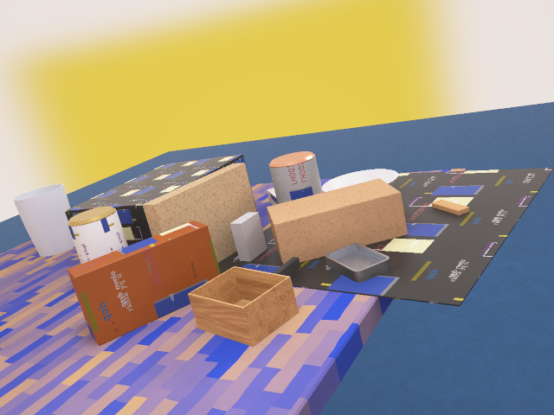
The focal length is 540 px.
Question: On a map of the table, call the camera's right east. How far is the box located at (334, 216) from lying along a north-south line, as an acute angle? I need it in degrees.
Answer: 86 degrees

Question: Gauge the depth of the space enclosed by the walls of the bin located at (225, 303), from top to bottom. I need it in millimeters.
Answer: 42 mm

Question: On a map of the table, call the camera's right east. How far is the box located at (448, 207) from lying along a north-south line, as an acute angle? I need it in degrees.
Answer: 18 degrees

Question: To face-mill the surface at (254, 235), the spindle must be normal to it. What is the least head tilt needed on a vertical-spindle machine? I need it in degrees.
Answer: 90 degrees

